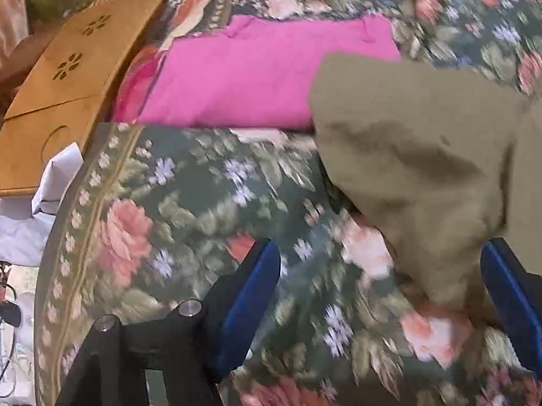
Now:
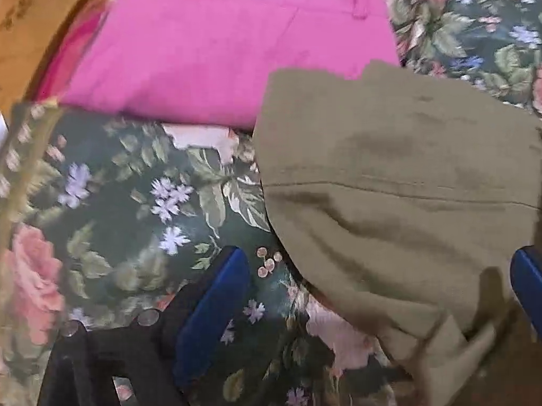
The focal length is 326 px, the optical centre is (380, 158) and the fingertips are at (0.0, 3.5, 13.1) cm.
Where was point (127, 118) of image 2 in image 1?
[198, 127]
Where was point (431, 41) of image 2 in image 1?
[428, 50]
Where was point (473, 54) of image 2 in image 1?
[462, 55]
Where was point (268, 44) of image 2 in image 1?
[300, 67]
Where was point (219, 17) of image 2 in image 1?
[258, 51]
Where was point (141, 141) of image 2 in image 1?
[213, 139]
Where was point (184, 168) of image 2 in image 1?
[248, 154]
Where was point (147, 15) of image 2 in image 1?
[200, 55]
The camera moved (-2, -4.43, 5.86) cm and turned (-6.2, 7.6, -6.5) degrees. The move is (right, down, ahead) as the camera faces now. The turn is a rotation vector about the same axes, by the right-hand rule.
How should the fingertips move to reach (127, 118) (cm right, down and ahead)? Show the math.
Match in image 1: (198, 127)
Lens distortion: noticeable, but triangulation still works here
With the camera's turn undone = (198, 127) rotated by (6.2, -7.6, 6.5) degrees = (139, 61)
Disparity in y = 61 - 118 = -57 px
Pixels from centre = 61 - 158 = -97 px
Depth = (focal length × move down - pixels from centre × move ahead) / disparity = (326 × (-4.43) - (-97) × 5.86) / (-57) = (-1444.18 - (-568.42)) / (-57) = -875.76 / (-57) = 15.4 cm
Right of the camera ≈ -15.5 cm
Down from the camera ≈ -2.4 cm
From the fingertips = (right, down, depth) - fingertips = (-15.5, -2.4, 15.4) - (0.0, 3.5, 13.1) = (-15.5, -5.9, 2.3) cm
Between the fingers? no
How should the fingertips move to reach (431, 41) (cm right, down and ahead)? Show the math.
Match in image 1: (428, 50)
Lens distortion: small
With the camera's turn undone = (428, 50) rotated by (6.2, -7.6, 6.5) degrees = (400, 15)
Disparity in x = 400 - 431 = -31 px
Pixels from centre = 400 - 380 = 20 px
Depth = (focal length × move right - pixels from centre × move ahead) / disparity = (326 × (-2) - 20 × 5.86) / (-31) = (-652 - 117.2) / (-31) = -769.2 / (-31) = 24.8 cm
Right of the camera ≈ 4.1 cm
Down from the camera ≈ -9.5 cm
From the fingertips = (right, down, depth) - fingertips = (4.1, -9.5, 24.8) - (0.0, 3.5, 13.1) = (4.1, -13.0, 11.7) cm
Between the fingers? no
